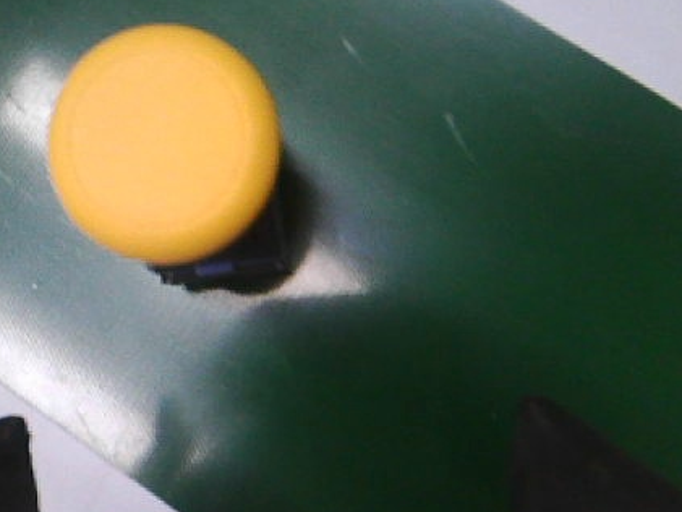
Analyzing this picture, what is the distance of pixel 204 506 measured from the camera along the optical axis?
0.193 metres

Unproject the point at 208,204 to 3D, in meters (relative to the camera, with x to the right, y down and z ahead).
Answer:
(-0.021, -0.008, 0.124)

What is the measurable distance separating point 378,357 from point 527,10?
0.454 ft

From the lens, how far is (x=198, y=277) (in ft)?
0.611

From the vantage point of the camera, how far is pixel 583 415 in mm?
197

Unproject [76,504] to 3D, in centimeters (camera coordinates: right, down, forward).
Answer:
(-8.8, 8.3, 26.2)

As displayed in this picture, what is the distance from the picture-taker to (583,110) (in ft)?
0.664

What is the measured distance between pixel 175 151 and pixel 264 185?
0.015 meters

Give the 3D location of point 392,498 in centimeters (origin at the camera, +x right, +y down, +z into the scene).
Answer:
(1.2, 5.8, 19.4)

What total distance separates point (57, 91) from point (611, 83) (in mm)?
139

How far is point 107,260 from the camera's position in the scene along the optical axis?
0.648 ft

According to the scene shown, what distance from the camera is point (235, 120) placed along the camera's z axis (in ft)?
0.411

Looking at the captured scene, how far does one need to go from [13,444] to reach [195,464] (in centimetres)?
9.8

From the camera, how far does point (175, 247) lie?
0.125 meters

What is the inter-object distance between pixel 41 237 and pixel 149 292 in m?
0.031

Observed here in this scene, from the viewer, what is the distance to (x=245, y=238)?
6.54 inches

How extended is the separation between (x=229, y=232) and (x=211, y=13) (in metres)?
0.097

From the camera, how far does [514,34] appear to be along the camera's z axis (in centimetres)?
20.4
